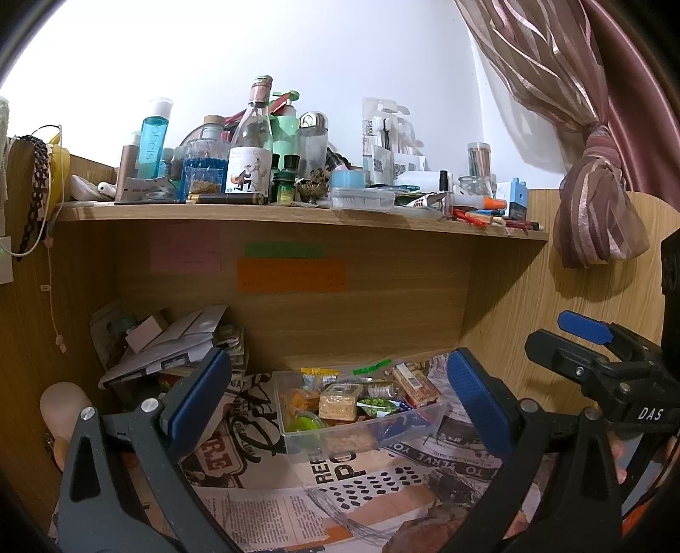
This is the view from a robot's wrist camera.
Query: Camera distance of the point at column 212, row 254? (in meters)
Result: 0.432 meters.
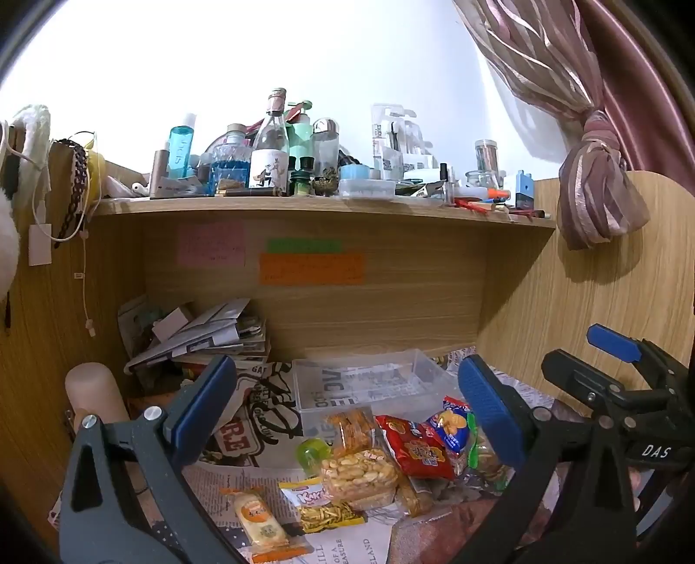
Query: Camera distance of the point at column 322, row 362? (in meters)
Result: 0.558 meters.
